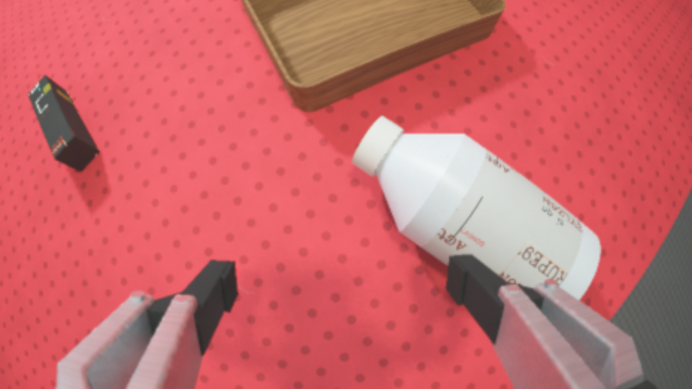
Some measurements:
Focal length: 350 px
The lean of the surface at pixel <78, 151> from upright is 0 degrees.
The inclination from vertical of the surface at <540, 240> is 85 degrees.
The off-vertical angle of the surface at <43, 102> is 90 degrees.
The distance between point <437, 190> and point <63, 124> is 9.6 in.
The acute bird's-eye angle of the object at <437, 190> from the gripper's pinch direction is 37 degrees.
